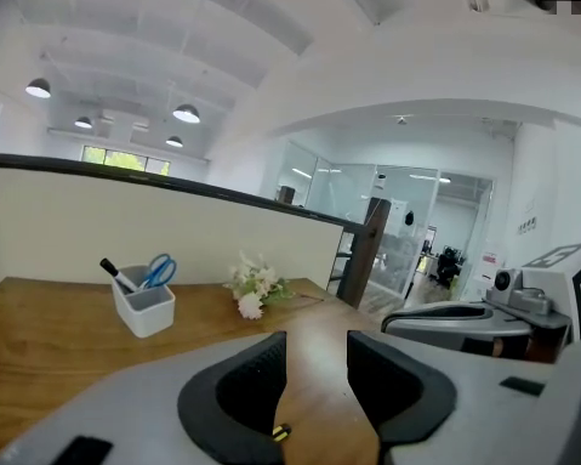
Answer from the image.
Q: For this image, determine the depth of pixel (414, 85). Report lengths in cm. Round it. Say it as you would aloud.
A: one hundred eleven centimetres
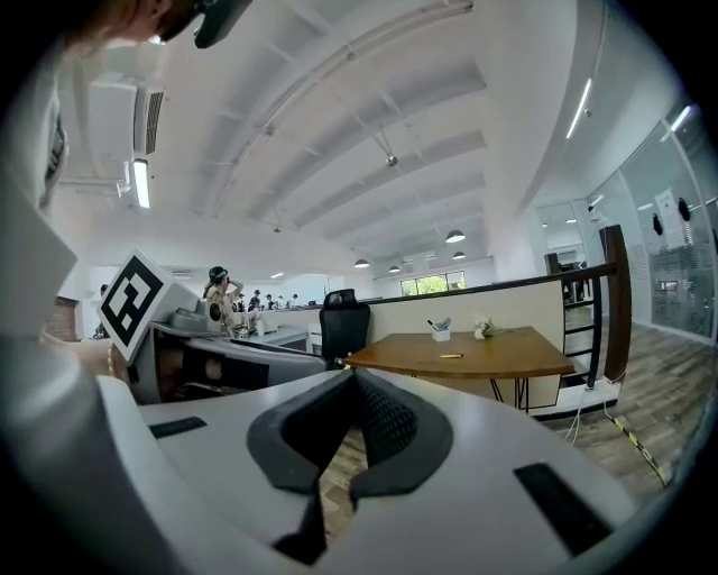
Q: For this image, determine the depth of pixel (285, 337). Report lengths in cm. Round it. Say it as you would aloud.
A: one hundred sixty-four centimetres
